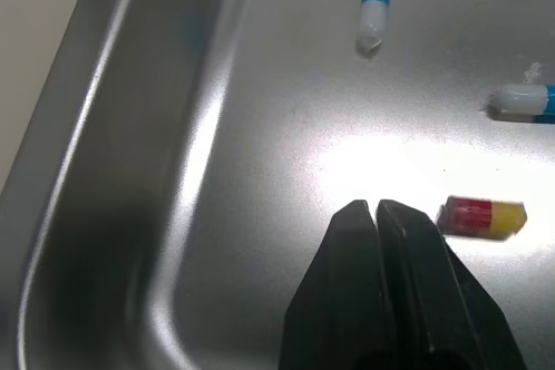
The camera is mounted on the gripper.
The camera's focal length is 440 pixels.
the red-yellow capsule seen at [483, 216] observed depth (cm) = 10.3
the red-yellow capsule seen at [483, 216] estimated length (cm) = 2.0
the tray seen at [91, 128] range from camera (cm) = 9.0
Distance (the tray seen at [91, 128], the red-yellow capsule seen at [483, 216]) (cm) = 8.8
